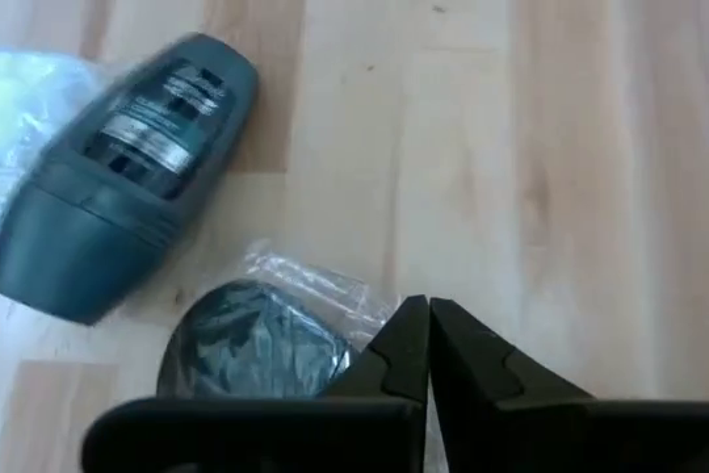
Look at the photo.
how far away is the wrapped disc from the camera in this shot
Use centimeters. -> Around 14.1 cm.
Length of the grey deodorant stick in centimeters? -> Around 10.8 cm, longest side.
